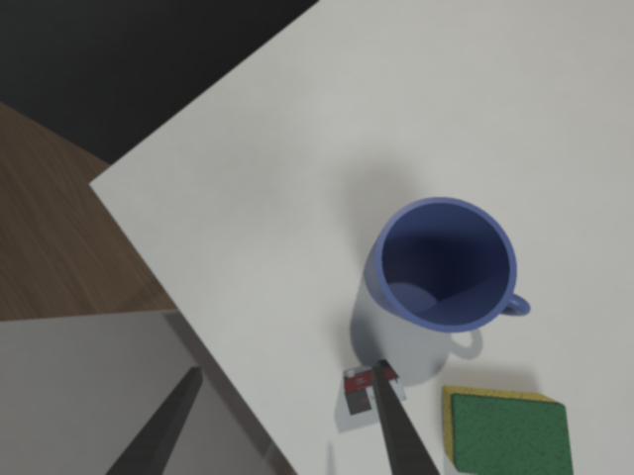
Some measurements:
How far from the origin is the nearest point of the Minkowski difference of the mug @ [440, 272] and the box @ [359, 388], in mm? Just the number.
43
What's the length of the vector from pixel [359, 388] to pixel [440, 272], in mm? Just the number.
146
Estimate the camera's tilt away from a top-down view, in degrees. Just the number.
13
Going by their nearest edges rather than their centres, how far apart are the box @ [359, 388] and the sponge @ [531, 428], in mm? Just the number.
50
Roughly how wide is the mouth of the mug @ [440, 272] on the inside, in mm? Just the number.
85
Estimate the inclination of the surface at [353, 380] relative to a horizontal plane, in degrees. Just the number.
90
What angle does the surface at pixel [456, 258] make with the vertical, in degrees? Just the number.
2
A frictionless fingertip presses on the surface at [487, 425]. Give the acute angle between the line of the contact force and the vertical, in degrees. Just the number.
0
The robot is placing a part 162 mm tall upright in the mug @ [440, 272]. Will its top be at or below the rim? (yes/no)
no
